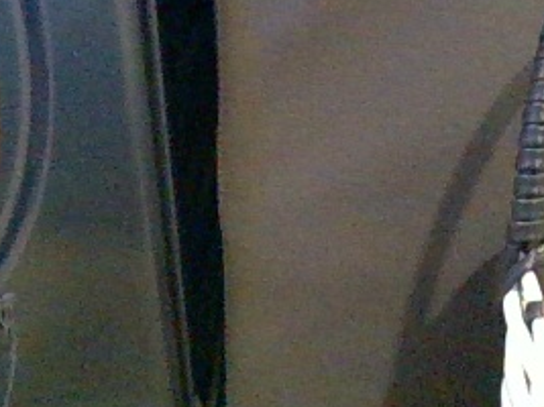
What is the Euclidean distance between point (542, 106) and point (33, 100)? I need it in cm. I'd say 20.6 cm.
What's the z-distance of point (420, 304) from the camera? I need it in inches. The depth is 15.4 in.
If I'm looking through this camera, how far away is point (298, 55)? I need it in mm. Close to 328 mm.
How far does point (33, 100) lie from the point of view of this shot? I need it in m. The depth is 0.327 m.
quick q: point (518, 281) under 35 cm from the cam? yes
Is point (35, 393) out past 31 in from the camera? no
